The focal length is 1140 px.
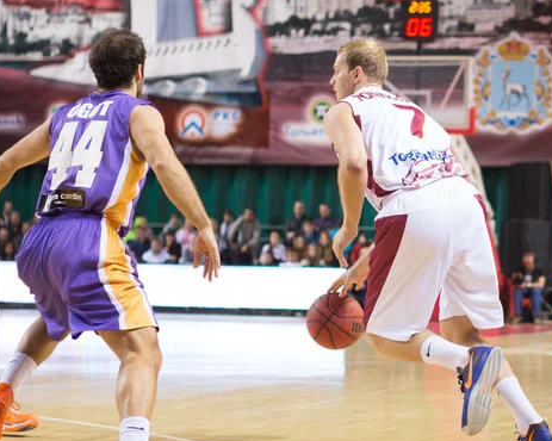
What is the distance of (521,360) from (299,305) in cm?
751

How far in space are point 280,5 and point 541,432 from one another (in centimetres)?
1731

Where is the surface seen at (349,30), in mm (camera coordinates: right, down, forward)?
(1367, -3517, 21160)

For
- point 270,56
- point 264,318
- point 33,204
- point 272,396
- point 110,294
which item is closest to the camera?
point 110,294

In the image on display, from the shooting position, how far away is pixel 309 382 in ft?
28.0

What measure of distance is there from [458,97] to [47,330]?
13.8m

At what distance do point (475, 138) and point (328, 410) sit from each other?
47.5ft

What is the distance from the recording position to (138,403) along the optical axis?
14.1ft

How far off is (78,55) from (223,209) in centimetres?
428

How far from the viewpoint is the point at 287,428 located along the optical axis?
6080 millimetres

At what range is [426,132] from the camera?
5.28 meters

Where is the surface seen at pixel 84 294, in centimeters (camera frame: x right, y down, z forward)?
(-75, 29, 446)

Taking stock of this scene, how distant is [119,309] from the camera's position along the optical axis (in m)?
4.42

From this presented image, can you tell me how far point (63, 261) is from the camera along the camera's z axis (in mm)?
4496

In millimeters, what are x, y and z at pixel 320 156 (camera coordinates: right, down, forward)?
(831, -1202, 21538)

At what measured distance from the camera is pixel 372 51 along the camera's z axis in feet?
17.9

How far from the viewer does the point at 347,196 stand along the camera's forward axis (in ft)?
16.4

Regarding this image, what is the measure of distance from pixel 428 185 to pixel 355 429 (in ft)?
5.21

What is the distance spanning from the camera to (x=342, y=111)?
5206 mm

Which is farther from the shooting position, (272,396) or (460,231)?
(272,396)

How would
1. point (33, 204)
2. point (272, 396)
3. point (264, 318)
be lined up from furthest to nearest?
point (33, 204)
point (264, 318)
point (272, 396)

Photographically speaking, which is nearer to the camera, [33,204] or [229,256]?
[229,256]

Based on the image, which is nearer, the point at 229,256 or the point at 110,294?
the point at 110,294
